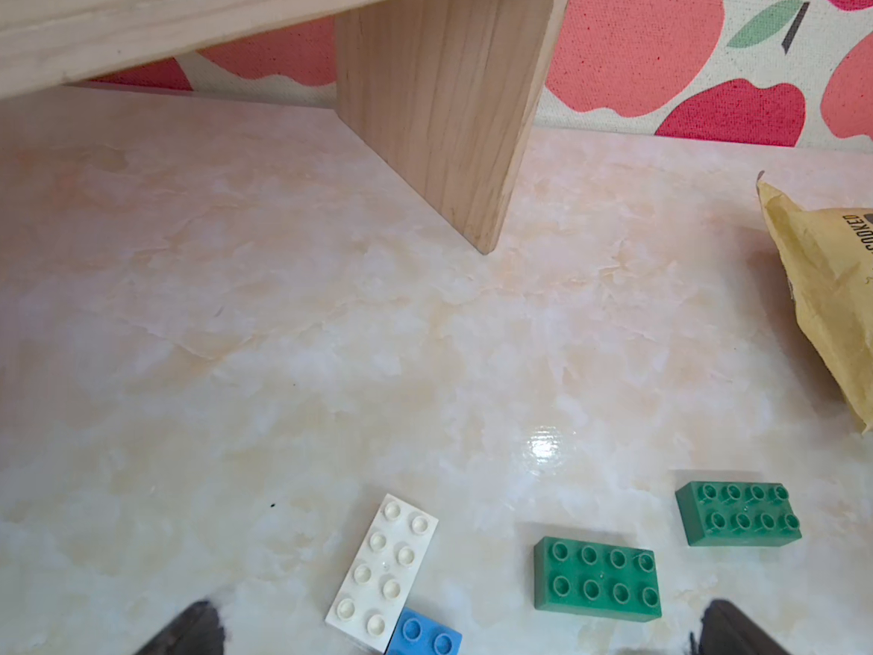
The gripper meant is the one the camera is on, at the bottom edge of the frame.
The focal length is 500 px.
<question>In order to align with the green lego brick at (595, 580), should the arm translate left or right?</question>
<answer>Right.</answer>
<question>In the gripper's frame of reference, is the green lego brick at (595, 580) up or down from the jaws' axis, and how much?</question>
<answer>Down by 5.4 in.</answer>
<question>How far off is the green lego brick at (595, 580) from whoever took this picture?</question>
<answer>Approx. 10.3 in.</answer>
